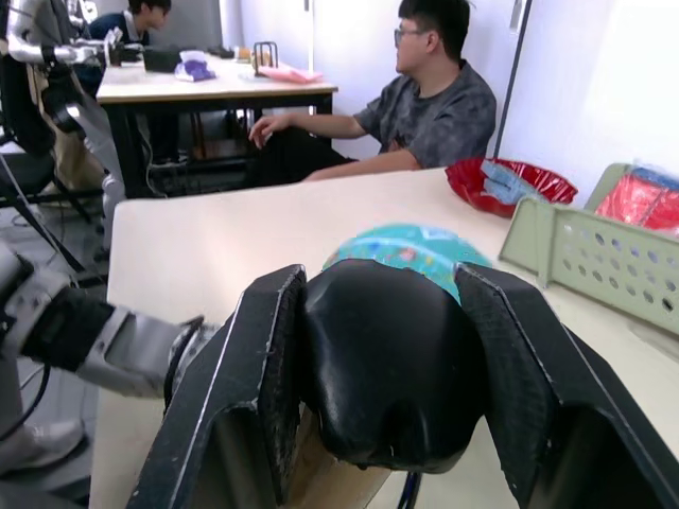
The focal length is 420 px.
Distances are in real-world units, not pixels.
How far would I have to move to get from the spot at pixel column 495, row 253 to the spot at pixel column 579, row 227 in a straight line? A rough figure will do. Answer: 139 mm
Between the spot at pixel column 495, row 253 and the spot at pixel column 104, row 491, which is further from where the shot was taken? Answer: The spot at pixel column 495, row 253
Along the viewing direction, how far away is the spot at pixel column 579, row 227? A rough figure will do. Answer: 488 mm
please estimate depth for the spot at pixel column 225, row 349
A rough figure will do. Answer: 64 mm
